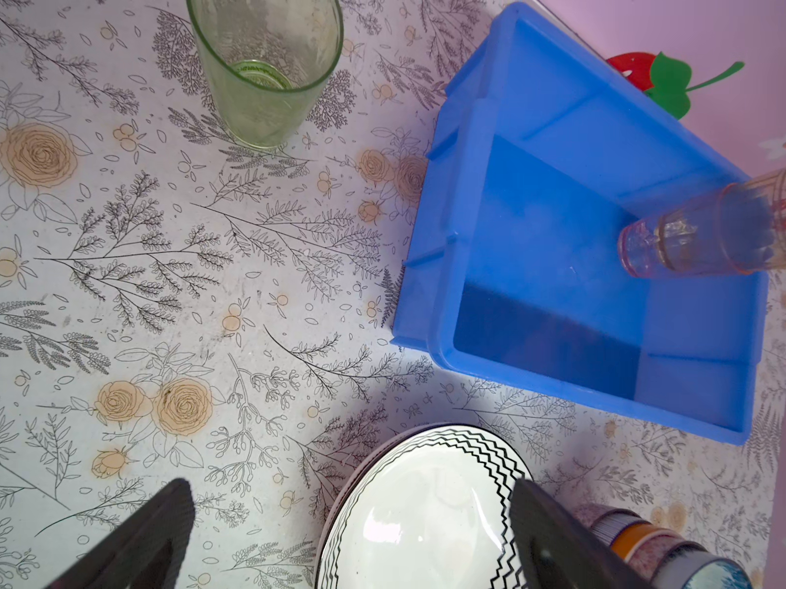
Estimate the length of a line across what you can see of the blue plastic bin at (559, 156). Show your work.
Real size ≈ 24.4 cm
Edges: (561, 397), (641, 92)
Apparent size = √((641 - 561)² + (397 - 92)²) = 315 px
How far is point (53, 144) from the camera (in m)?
0.220
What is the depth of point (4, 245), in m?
0.211
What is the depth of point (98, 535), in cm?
22.4
